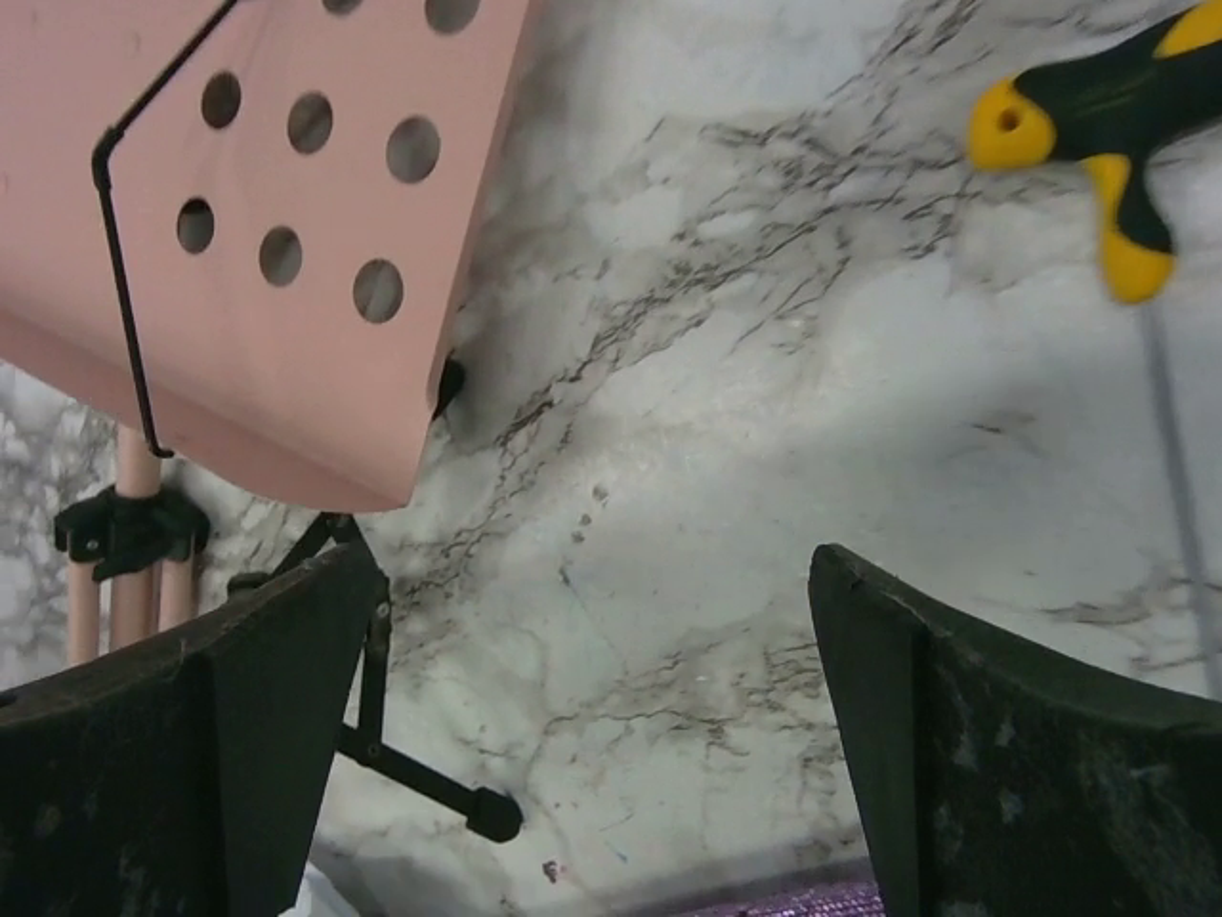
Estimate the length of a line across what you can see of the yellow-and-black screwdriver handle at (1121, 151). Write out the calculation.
True size ≈ 4.9 cm
Edges: (1086, 57), (1169, 275)
Size in the image = sqrt((1169 - 1086)^2 + (275 - 57)^2) = 233 px
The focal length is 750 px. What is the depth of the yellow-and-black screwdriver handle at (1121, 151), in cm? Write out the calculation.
Depth = focal length * true size / size in the image = 750 * 4.9 / 233 = 15.8 cm
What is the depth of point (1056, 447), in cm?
18.1
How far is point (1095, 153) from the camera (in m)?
0.159
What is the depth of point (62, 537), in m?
0.359
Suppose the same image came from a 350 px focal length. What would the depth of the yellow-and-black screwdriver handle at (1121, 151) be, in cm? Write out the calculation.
Depth = focal length * true size / size in the image = 350 * 4.9 / 233 = 7.4 cm
